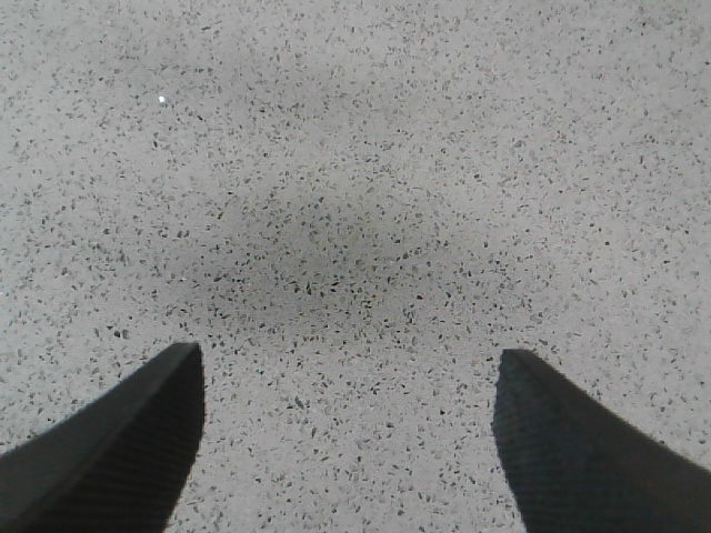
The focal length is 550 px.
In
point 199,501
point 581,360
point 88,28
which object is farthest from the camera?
point 88,28

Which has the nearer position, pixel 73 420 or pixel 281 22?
pixel 73 420

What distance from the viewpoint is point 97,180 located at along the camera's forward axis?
0.26m

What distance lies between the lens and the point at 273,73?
28.4cm

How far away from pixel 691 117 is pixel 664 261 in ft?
0.28

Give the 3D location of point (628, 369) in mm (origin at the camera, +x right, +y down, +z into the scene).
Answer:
(125, 52, 250)

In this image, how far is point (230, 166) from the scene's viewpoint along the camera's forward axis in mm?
268

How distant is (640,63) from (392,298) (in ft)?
0.62

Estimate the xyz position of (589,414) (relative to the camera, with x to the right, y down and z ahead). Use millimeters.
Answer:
(38, 26, 87)

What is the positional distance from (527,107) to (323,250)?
0.13 meters

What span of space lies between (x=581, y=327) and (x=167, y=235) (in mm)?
197

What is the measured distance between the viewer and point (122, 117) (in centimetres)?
27.3

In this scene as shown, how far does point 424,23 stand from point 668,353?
0.673ft

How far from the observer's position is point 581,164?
0.913 ft

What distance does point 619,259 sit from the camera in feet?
0.87

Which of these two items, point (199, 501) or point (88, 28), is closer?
point (199, 501)

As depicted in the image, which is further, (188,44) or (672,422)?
(188,44)

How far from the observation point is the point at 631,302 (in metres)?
0.26

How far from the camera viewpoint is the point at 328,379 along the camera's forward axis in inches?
9.53

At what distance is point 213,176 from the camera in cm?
26.6

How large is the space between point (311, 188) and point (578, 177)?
0.13 m

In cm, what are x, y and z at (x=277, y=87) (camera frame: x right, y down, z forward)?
(-3.8, -8.6, 28.2)

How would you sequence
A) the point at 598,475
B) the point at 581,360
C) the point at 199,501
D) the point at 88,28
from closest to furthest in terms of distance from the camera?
the point at 598,475, the point at 199,501, the point at 581,360, the point at 88,28
